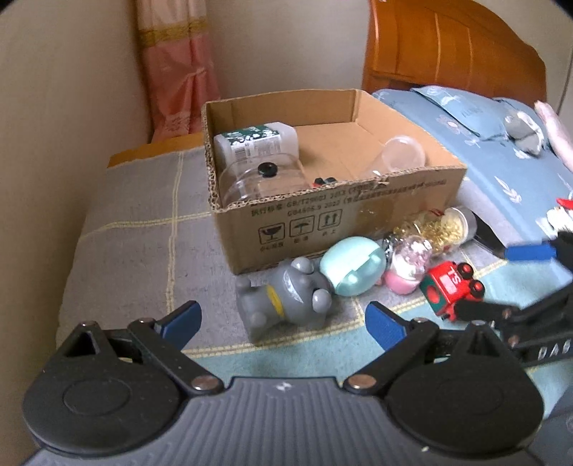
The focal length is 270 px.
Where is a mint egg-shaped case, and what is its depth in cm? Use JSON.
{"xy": [351, 265], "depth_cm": 20.9}
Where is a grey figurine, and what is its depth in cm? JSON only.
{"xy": [287, 298], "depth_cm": 17.8}
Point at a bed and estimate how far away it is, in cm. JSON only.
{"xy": [143, 222], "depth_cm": 26.8}
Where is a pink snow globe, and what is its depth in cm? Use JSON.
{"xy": [408, 267], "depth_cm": 19.6}
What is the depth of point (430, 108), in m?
0.880
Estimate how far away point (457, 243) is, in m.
0.241
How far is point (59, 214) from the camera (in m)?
0.280
